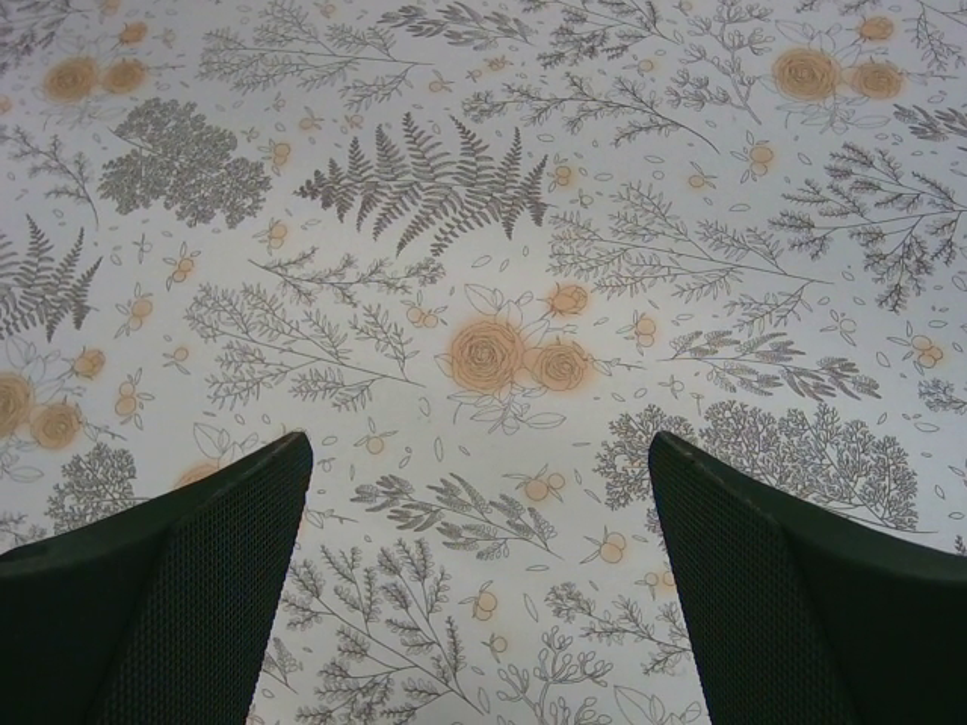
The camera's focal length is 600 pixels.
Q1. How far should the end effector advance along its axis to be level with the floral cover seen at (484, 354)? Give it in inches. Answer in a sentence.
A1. Along where the gripper points, the separation between its tips and the floral cover seen at (484, 354) is 5.4in.

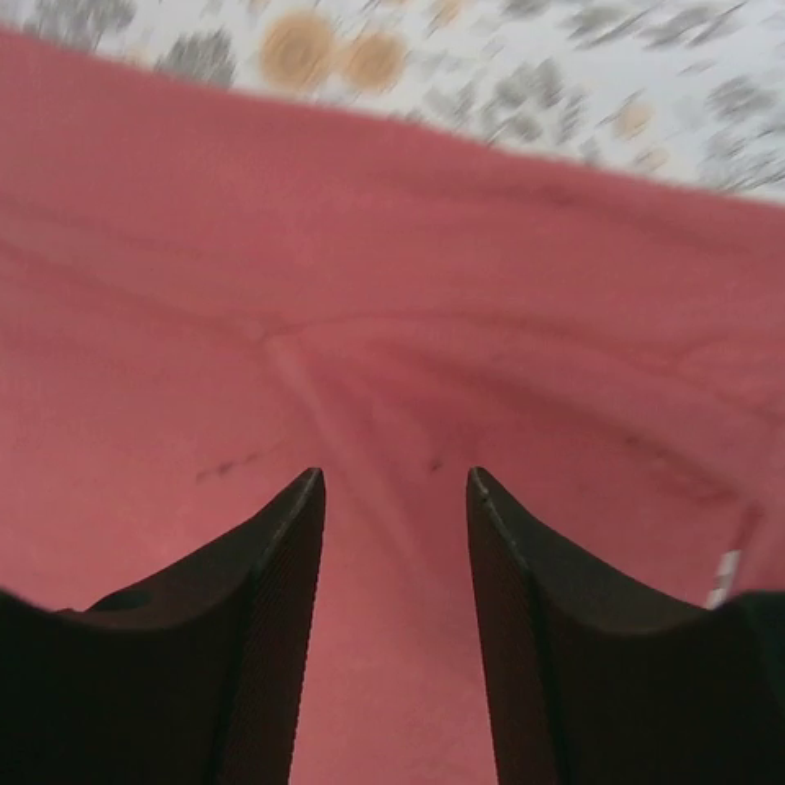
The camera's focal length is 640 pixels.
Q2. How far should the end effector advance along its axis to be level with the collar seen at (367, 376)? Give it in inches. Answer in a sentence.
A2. Along where the gripper points, the separation between its tips and the collar seen at (367, 376) is 4.5in.

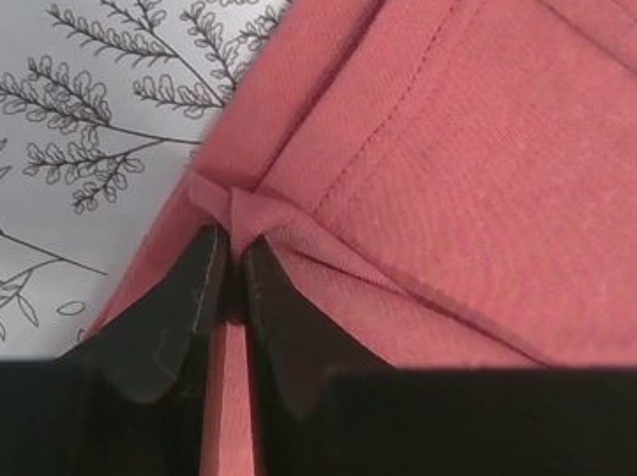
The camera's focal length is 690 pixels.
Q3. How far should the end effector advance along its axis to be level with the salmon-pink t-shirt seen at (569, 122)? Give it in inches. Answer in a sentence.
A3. Along where the gripper points, the separation between its tips and the salmon-pink t-shirt seen at (569, 122) is 0.9in.

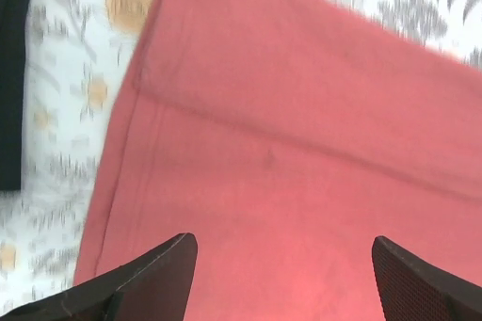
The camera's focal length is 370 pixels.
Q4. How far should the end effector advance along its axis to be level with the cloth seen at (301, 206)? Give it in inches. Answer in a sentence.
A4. Along where the gripper points, the separation between its tips and the cloth seen at (301, 206) is 4.2in.

